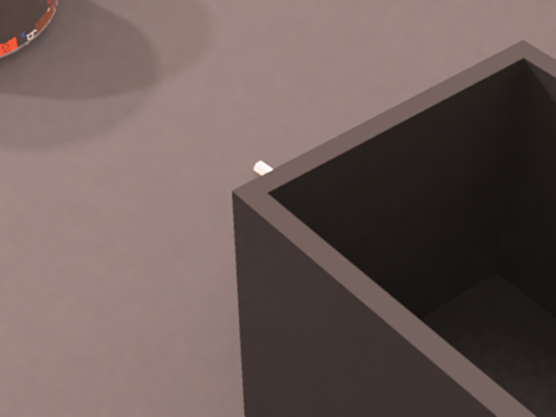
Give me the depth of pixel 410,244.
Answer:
Pixel 410,244 appears at a camera distance of 35 cm.
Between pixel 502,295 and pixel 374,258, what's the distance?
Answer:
A string stretched from pixel 502,295 to pixel 374,258 would measure 6 cm.
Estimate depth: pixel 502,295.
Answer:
The image puts pixel 502,295 at a depth of 38 cm.
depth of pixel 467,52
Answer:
The depth at pixel 467,52 is 48 cm.
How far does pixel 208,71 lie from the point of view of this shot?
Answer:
The distance from the camera to pixel 208,71 is 47 cm.
